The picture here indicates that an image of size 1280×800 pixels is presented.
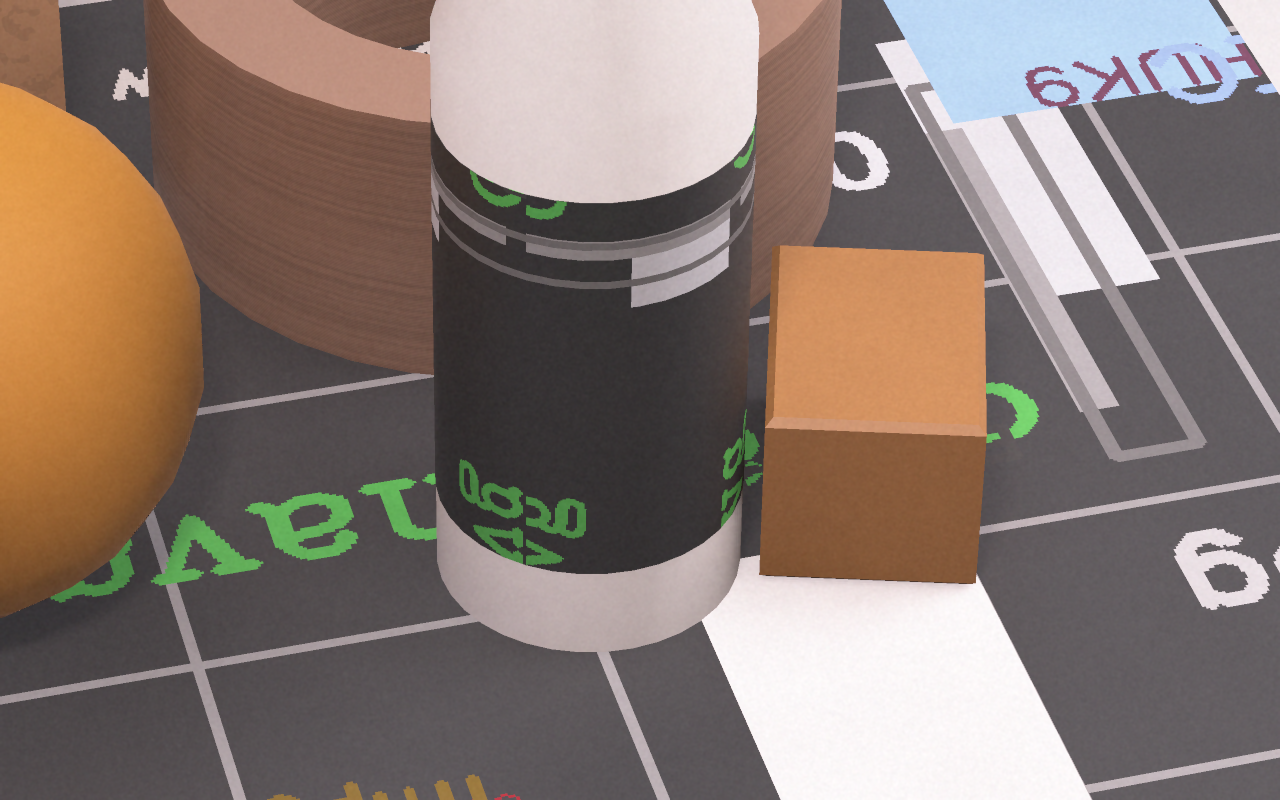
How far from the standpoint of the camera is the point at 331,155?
753 mm

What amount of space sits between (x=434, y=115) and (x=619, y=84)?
33 mm

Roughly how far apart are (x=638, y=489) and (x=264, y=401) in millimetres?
86

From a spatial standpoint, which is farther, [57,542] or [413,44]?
[413,44]

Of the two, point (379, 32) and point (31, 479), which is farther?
point (379, 32)

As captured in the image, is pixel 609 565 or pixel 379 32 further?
pixel 379 32

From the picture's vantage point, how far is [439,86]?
67.9cm

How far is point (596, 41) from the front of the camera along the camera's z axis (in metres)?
0.661

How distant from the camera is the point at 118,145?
820mm

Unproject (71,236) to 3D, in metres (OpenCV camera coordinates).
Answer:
(-0.078, -0.023, 0.689)

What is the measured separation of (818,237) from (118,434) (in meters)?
0.153

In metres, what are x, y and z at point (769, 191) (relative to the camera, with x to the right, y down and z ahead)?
(0.020, -0.032, 0.778)

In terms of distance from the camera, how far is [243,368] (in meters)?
0.774

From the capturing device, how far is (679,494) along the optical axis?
27.97 inches

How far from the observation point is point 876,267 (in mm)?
747

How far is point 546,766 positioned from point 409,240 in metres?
0.095

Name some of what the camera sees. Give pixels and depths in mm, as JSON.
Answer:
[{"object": "block", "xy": [874, 415], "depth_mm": 719}]

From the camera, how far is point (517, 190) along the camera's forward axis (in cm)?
67.5
